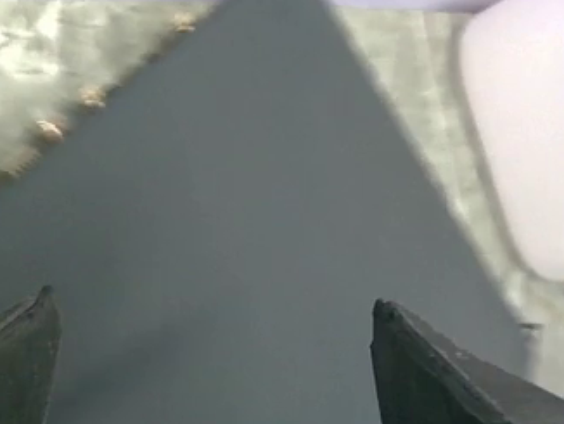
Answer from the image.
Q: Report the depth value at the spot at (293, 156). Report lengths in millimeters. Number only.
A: 295
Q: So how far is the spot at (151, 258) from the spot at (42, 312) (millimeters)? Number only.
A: 88
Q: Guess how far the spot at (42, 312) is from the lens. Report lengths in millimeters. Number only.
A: 137
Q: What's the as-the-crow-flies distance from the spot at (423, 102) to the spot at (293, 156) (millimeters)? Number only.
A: 233
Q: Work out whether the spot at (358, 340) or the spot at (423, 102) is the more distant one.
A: spot at (423, 102)
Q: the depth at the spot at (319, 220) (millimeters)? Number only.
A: 298
